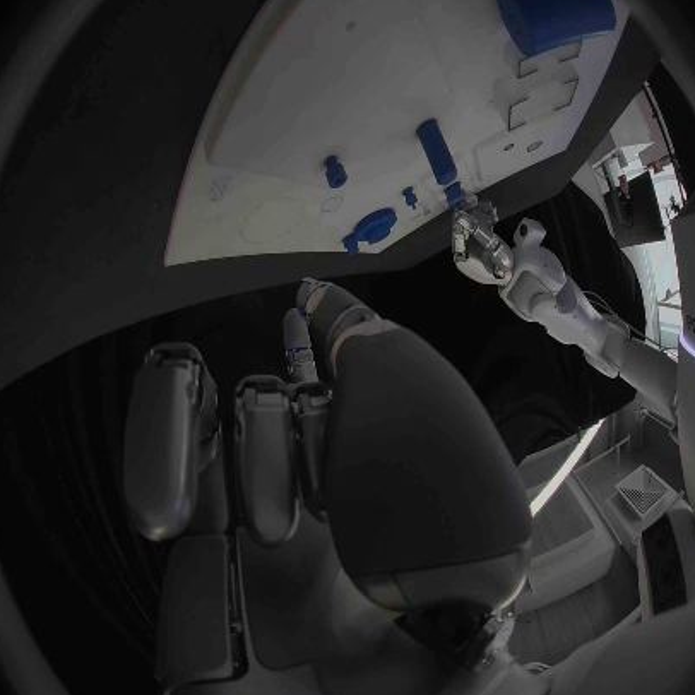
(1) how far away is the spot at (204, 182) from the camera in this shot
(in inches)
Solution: 4.5 in.
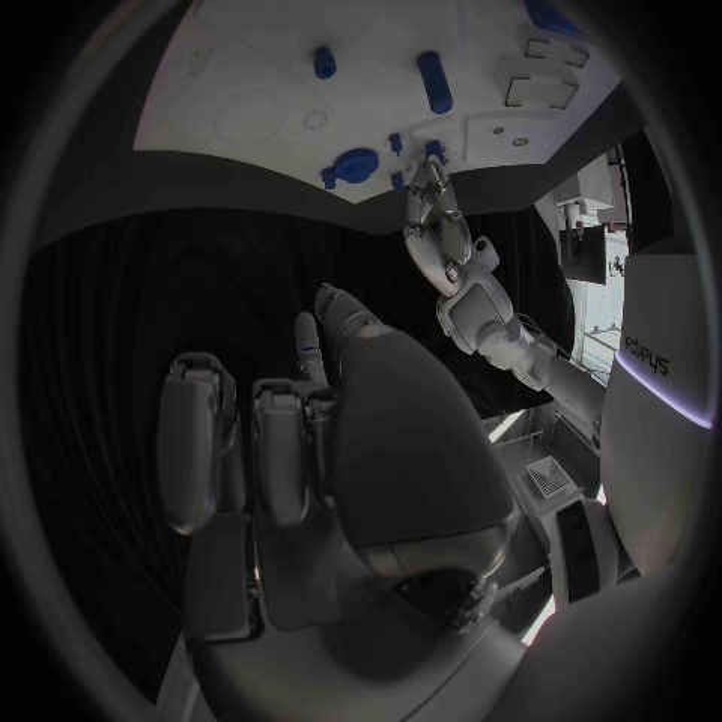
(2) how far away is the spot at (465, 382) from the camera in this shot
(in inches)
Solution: 46.6 in.
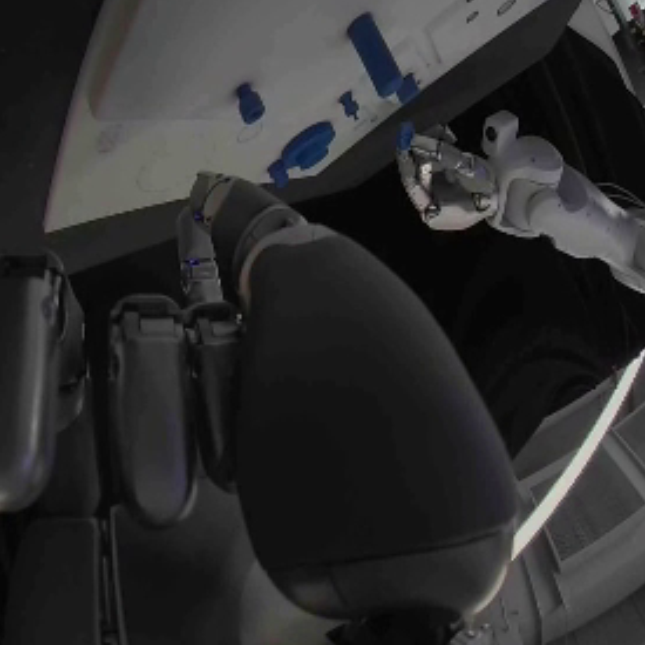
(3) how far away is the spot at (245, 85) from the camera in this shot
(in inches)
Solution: 5.5 in.
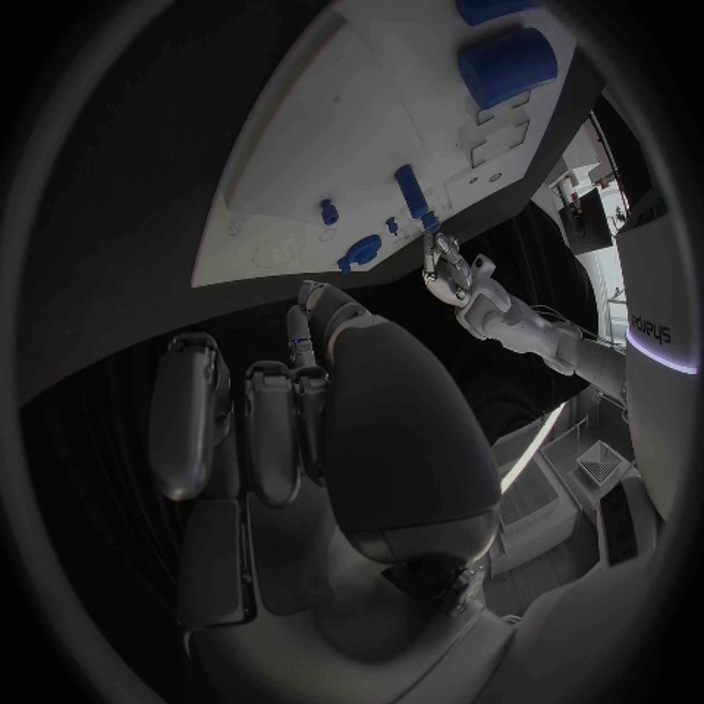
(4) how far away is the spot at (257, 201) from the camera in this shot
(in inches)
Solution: 4.2 in.
